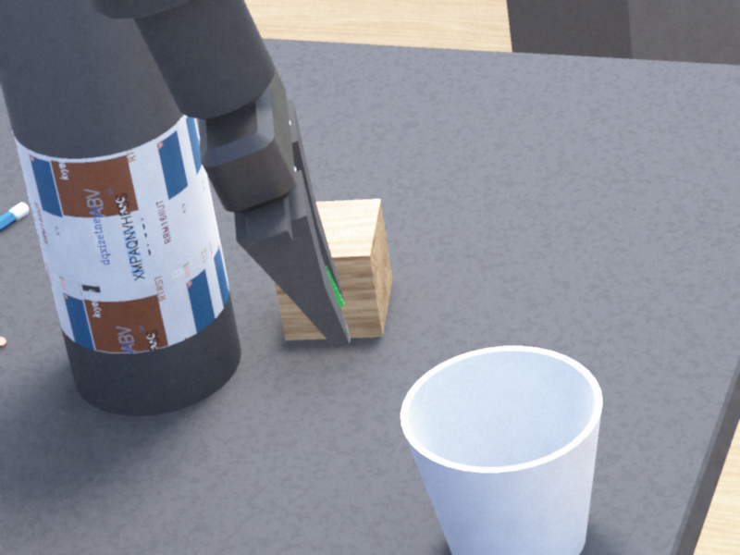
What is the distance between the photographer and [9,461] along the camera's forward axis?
1.266 meters

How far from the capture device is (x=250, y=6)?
10.932 ft

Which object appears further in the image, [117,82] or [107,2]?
[117,82]

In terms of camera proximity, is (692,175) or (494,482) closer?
(494,482)

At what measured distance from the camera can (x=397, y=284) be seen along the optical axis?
1.348 meters

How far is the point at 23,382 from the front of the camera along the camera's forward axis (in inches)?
51.94

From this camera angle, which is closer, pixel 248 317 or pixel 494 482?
pixel 494 482

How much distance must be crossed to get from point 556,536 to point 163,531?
19.8 cm

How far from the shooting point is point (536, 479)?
109.5 centimetres

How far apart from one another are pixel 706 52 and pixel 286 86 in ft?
4.399

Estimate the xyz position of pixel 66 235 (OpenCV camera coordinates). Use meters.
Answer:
(-0.147, -0.020, 1.226)

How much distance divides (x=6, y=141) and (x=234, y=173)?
0.613 metres

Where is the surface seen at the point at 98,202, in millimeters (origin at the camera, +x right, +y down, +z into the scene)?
(-129, -36, 1208)

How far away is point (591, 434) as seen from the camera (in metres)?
1.106

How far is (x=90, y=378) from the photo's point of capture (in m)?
1.282

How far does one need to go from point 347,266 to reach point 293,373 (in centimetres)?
6.1

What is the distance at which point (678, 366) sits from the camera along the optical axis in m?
1.258
